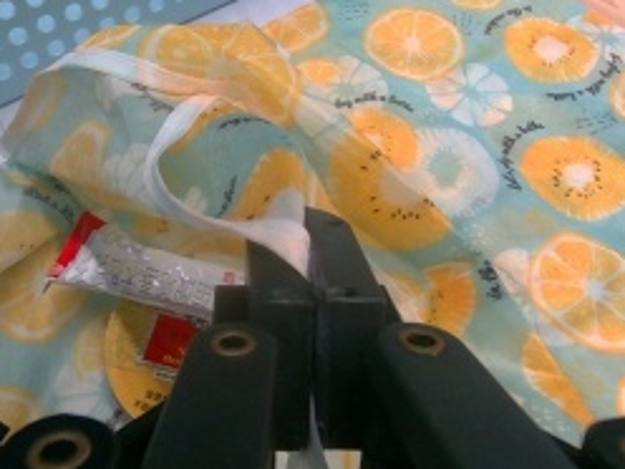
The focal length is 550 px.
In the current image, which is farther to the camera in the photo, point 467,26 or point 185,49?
point 467,26

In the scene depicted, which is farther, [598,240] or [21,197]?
[598,240]

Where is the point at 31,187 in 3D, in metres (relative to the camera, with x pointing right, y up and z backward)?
(-0.112, 0.019, -0.206)

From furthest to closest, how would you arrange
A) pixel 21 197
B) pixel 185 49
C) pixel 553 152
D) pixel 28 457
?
1. pixel 553 152
2. pixel 21 197
3. pixel 185 49
4. pixel 28 457

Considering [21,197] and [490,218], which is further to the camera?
[490,218]

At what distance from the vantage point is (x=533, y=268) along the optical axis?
0.237 meters

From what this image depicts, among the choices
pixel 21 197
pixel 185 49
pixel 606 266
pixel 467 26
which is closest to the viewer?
pixel 185 49

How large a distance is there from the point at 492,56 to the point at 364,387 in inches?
10.18

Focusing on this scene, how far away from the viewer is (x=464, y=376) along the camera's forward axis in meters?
0.068

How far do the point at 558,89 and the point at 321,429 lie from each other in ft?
0.843

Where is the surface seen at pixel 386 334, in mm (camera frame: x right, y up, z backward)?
(10, -13, -77)

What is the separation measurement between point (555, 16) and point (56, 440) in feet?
1.091

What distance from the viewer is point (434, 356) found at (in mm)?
72

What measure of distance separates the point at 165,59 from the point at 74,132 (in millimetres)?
39

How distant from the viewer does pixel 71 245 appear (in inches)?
7.64

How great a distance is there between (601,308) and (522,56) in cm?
13.8

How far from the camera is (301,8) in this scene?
1.021 ft

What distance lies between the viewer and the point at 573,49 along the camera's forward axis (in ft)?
0.984

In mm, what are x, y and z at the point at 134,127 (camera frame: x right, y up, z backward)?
(-52, 31, -154)

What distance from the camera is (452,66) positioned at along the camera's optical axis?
11.52 inches

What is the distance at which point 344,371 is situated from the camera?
0.265 feet

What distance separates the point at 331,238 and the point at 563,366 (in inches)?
5.97

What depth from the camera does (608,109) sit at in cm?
28.0
